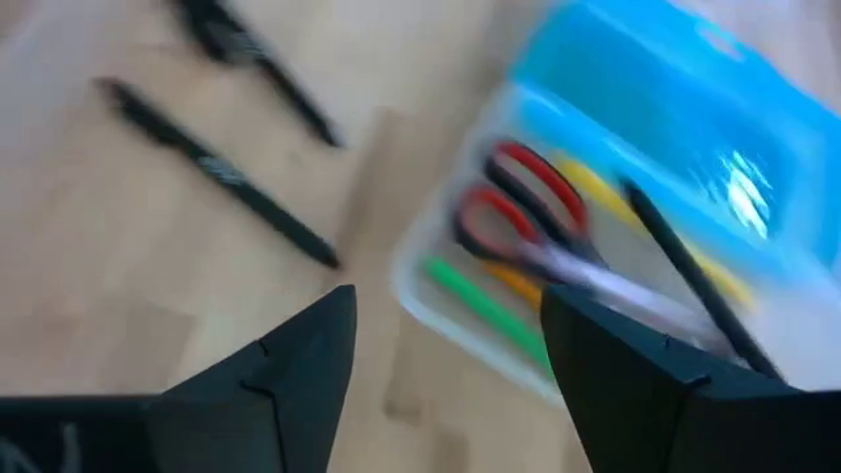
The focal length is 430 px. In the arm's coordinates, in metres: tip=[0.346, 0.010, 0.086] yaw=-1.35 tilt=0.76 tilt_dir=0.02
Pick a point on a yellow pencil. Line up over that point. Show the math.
Yellow pencil: at (598, 197)
Where the gripper would land: (401, 353)
Error right in the image ~ 0.108 m
Error up in the image ~ 0.087 m
Image right, in the arm's axes = (cos(yaw), sin(yaw)) = (cos(-1.35), sin(-1.35)) = (0.219, -0.976)
Image up, in the arm's axes = (-sin(yaw), cos(yaw)) = (0.976, 0.219)
Move = error right * image right + error up * image up = 0.108 * (0.219, -0.976) + 0.087 * (0.976, 0.219) = (0.109, -0.086) m
Target = tip + move = (0.346, 0.010) + (0.109, -0.086) = (0.455, -0.076) m
Distance to move = sqrt(0.109**2 + (-0.086)**2) = 0.139 m
Lined up before the move (within 0.02 m)? 0.139 >= 0.02, so no
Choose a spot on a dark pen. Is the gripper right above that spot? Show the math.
Dark pen: at (683, 263)
Where the gripper would land: (401, 353)
Error right in the image ~ 0.145 m
Error up in the image ~ 0.047 m
Image right, in the arm's axes = (cos(yaw), sin(yaw)) = (cos(-1.35), sin(-1.35)) = (0.219, -0.976)
Image up, in the arm's axes = (-sin(yaw), cos(yaw)) = (0.976, 0.219)
Move = error right * image right + error up * image up = 0.145 * (0.219, -0.976) + 0.047 * (0.976, 0.219) = (0.078, -0.131) m
Target = tip + move = (0.346, 0.010) + (0.078, -0.131) = (0.424, -0.121) m
Distance to move = sqrt(0.078**2 + (-0.131)**2) = 0.152 m
Lined up (within 0.02 m)? 0.152 >= 0.02, so no
